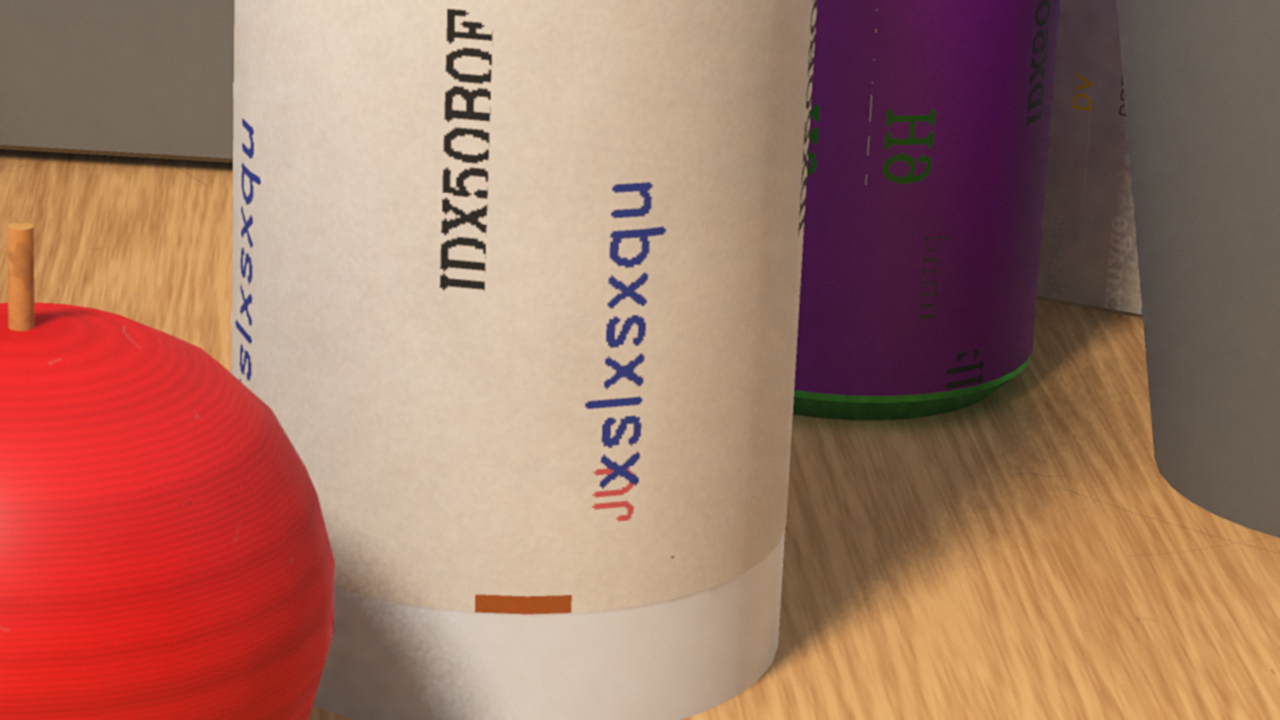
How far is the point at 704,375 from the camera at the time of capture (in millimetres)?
414

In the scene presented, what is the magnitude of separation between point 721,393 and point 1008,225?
0.366 ft

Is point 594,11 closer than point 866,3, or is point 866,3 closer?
point 594,11

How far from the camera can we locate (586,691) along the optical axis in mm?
420

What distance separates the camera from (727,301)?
0.41 meters

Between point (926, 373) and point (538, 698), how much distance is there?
0.381 ft

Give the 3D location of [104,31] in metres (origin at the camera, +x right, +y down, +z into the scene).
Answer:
(-0.085, -0.052, 0.613)

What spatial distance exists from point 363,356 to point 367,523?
1.9 centimetres

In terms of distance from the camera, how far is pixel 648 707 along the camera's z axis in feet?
1.39

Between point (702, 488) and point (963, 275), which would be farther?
point (963, 275)

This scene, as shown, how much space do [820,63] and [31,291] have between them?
0.16 meters

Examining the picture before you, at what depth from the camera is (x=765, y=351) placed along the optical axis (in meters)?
0.42

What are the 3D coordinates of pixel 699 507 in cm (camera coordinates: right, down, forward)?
(0.6, 1.6, 41.9)

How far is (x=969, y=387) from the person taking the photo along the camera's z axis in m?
0.52

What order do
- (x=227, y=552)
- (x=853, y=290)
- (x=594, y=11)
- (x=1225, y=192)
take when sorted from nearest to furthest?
(x=227, y=552), (x=594, y=11), (x=1225, y=192), (x=853, y=290)

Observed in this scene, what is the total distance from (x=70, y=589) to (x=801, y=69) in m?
0.11

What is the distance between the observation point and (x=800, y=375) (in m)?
0.52

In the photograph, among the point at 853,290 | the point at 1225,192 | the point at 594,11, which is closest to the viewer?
the point at 594,11

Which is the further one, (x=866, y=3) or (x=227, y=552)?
(x=866, y=3)

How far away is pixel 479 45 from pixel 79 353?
56 millimetres

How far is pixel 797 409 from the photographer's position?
1.711 feet

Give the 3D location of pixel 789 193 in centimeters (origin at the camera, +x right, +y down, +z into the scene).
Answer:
(1.6, -1.8, 42.0)

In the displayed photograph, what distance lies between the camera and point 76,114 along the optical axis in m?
0.62
